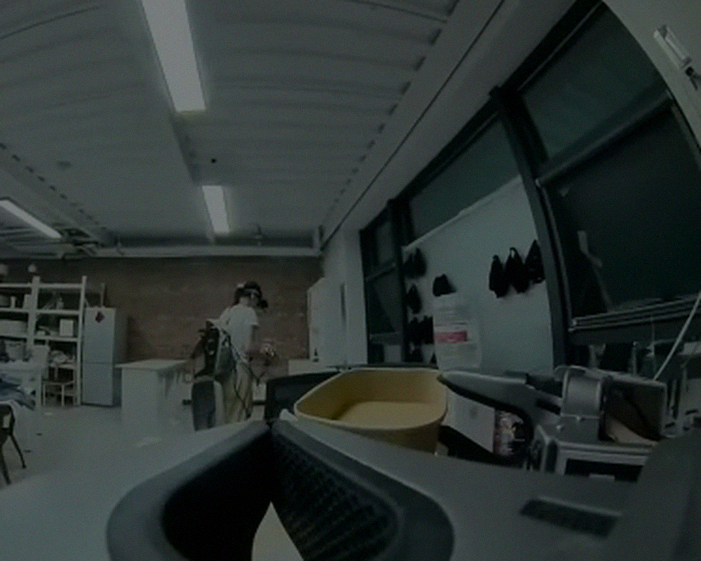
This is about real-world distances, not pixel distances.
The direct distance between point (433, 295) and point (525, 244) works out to 114 centimeters.
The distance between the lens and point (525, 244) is 209 centimeters.
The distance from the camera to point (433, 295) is 305 centimeters.
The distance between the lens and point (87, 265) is 427 centimeters.
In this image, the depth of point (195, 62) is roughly 133 centimeters.
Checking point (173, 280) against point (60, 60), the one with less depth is point (60, 60).
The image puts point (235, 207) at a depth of 430 centimeters.
